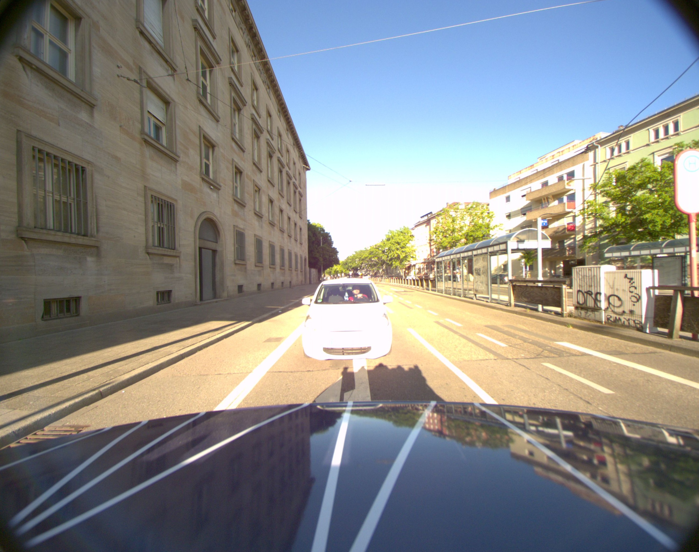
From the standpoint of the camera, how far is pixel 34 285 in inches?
226

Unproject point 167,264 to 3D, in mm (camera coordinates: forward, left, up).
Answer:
(9946, 7435, 591)

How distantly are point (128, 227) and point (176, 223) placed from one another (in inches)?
89.4

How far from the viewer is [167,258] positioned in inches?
385

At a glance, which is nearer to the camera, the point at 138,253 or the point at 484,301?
the point at 138,253

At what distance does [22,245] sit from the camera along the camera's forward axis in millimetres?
5528

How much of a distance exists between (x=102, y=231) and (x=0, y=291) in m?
2.73

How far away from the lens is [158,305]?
9.61m

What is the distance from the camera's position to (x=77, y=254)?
6688mm

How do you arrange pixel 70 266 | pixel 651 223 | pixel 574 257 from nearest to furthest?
pixel 70 266 < pixel 651 223 < pixel 574 257

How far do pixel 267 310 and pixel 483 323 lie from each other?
9.03 m

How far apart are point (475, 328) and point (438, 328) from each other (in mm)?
1059

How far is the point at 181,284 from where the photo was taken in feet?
35.0

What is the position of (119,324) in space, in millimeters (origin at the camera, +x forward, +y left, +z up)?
(7824, 7379, -1462)

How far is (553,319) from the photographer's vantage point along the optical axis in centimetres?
750

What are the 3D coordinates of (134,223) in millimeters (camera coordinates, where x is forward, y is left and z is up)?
(8452, 7447, 1892)

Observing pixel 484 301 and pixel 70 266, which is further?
pixel 484 301

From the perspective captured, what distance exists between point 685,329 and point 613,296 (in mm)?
1286

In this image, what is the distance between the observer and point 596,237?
77.1ft

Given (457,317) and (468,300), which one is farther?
(468,300)

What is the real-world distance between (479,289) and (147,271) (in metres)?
13.9

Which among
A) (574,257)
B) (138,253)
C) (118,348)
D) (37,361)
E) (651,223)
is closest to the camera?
(37,361)

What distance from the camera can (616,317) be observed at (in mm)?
5705
